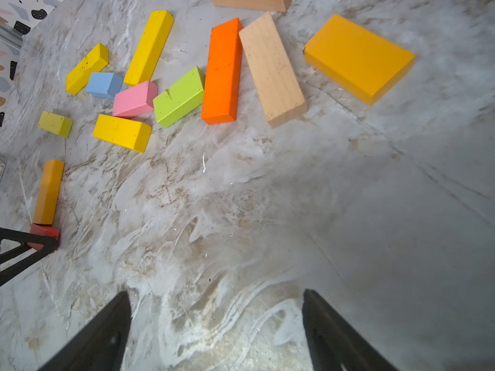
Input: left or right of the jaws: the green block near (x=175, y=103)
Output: left
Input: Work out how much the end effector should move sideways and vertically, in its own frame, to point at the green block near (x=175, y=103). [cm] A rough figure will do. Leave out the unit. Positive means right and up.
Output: -4, 6
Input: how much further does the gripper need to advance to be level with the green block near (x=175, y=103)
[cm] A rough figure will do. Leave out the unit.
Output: 16
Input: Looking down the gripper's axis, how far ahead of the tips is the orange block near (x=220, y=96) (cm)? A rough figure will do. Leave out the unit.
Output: 13
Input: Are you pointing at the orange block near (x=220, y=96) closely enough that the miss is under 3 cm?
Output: no
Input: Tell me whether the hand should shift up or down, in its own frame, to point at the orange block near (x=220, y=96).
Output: up
